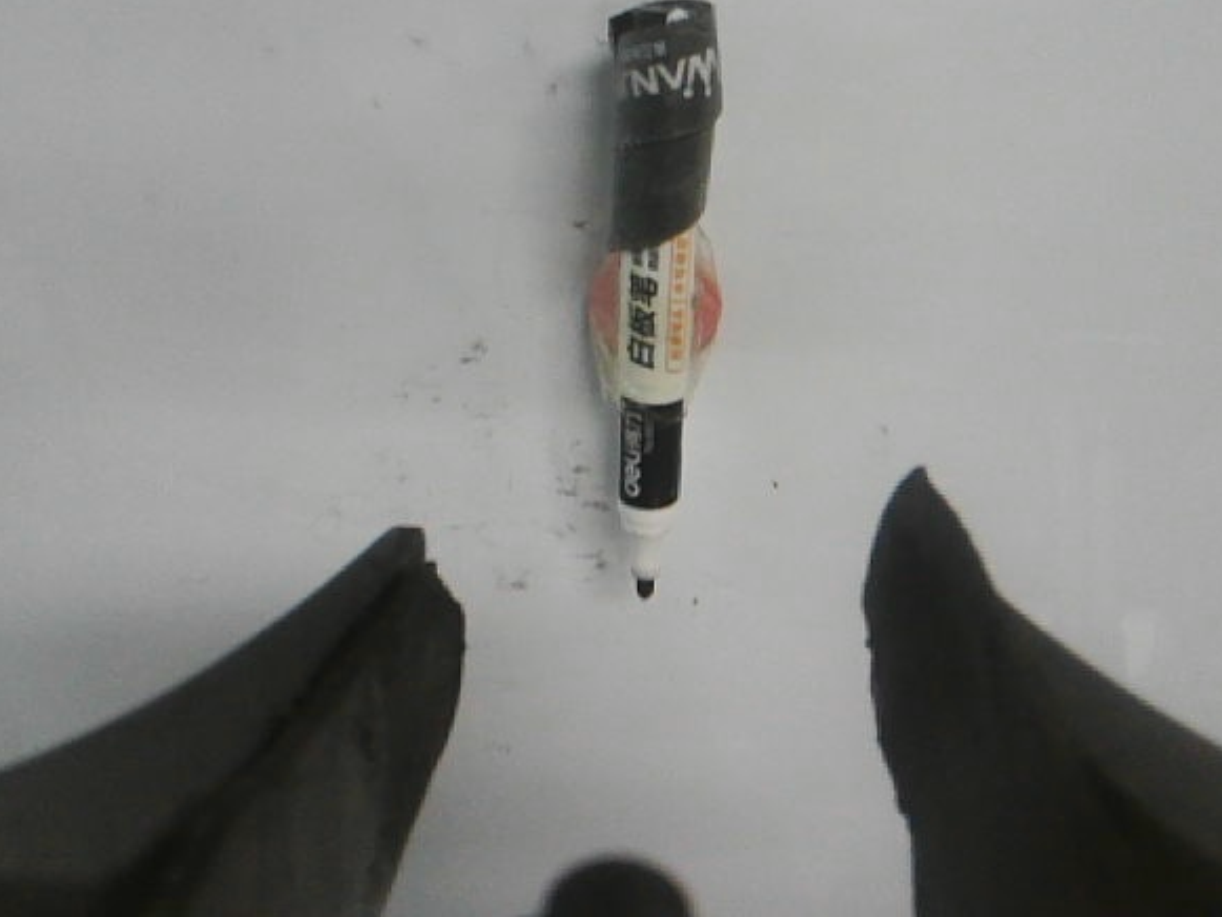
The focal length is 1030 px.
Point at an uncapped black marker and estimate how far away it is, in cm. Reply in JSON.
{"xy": [655, 308], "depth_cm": 21.2}
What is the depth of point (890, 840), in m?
0.310
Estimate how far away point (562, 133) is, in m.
0.223
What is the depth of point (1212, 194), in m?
0.227
